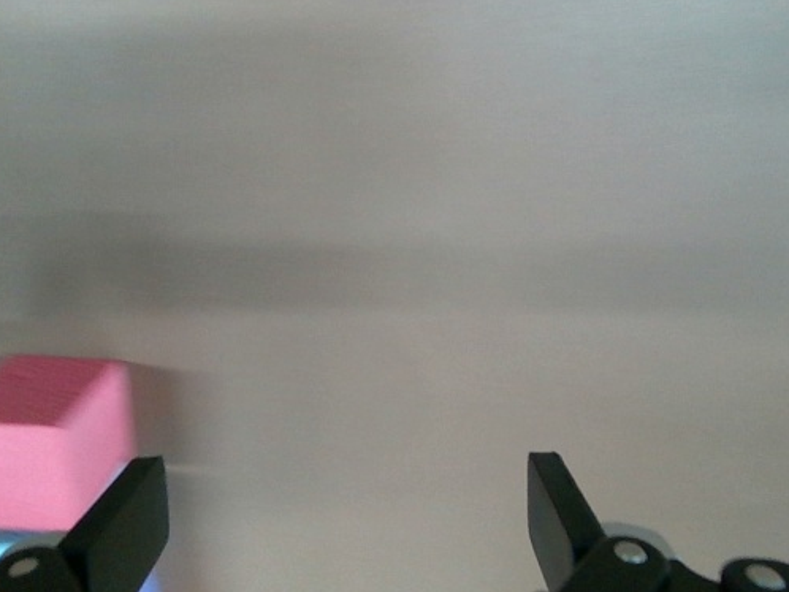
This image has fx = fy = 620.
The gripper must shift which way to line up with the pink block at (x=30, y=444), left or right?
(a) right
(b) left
b
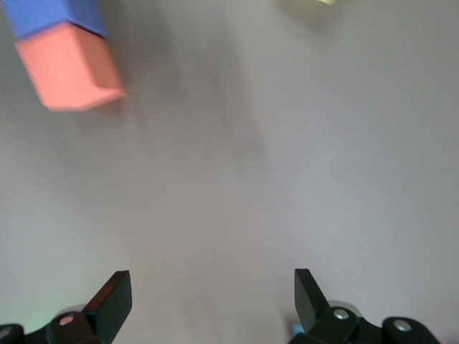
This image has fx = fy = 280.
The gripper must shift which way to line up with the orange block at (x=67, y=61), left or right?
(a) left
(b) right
a
